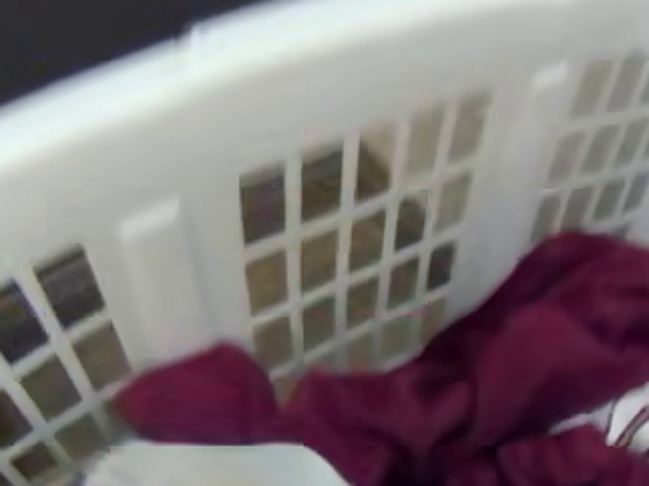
the surface at (577, 199) rearward offset from the surface at (366, 39) = 128 millimeters
the surface at (318, 262) rearward offset from the surface at (424, 29) = 52 millimeters
sensor-to-surface at (137, 426) distance = 236 millimeters
the surface at (185, 278) camera depth = 224 millimeters
depth at the surface at (191, 300) = 232 millimeters
d(the surface at (366, 39), the surface at (137, 426)) = 153 millimeters
the surface at (318, 262) to the surface at (191, 300) dist = 54 millimeters
